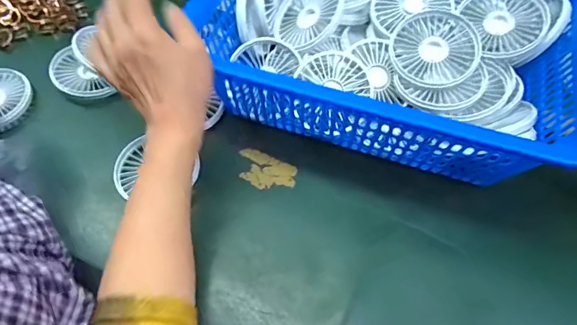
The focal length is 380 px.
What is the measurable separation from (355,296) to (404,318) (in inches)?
1.92

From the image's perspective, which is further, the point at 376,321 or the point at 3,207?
the point at 376,321

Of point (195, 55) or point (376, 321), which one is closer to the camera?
point (195, 55)

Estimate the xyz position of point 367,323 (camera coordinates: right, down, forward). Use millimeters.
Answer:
(72, 147, 340)

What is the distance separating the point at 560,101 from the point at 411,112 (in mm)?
162

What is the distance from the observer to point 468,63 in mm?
403

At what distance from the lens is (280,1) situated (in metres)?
0.47

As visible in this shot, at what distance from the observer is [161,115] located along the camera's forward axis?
309 mm

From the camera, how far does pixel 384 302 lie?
351mm

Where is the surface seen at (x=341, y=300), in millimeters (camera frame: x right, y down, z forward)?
(49, 129, 346)

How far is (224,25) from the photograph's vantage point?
1.382ft

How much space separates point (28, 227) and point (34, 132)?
23.7cm

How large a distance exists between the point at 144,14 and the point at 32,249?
198 millimetres

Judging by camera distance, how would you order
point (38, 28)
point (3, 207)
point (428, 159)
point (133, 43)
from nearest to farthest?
point (3, 207) → point (133, 43) → point (428, 159) → point (38, 28)

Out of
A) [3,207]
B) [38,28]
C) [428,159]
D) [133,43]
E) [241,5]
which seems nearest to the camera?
[3,207]

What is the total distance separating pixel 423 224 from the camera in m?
0.39

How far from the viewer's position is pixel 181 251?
0.30 m

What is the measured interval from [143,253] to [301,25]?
30.8 centimetres

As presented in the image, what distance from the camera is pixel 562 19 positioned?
1.331 feet

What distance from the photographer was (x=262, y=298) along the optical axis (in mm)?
343

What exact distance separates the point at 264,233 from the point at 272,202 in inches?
1.39

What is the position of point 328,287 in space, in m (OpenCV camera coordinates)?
(0.037, 0.118, 0.351)
